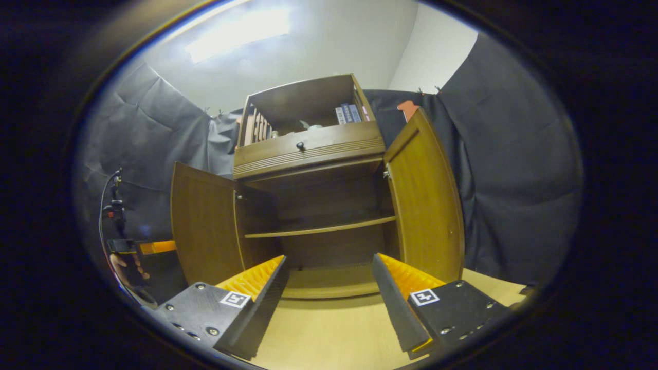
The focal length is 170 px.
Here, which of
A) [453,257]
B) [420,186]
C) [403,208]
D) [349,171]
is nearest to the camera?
[453,257]

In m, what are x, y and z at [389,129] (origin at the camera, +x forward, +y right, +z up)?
(0.942, 0.383, 0.430)

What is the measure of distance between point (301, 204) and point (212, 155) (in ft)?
2.211

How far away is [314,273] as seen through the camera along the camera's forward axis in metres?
0.748

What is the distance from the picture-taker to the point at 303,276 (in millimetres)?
724

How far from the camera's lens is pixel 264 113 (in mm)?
819

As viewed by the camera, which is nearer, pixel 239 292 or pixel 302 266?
pixel 239 292

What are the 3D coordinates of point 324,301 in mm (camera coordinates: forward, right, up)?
(517, -22, -516)

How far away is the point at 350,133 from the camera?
0.525m

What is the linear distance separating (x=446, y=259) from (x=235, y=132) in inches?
48.37

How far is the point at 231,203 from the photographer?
0.480 meters

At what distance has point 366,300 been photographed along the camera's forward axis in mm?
484

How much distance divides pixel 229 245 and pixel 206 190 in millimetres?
199

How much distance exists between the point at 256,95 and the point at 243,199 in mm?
601

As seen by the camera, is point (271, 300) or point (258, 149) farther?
point (258, 149)

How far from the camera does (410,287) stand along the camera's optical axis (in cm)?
8.0

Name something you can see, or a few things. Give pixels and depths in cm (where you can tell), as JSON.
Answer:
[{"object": "white ceiling", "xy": [308, 46]}, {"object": "small dark round knob", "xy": [299, 145], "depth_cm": 51.3}, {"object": "brown wooden double-door shoe cabinet", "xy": [313, 205], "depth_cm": 87.0}]

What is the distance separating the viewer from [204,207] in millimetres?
358
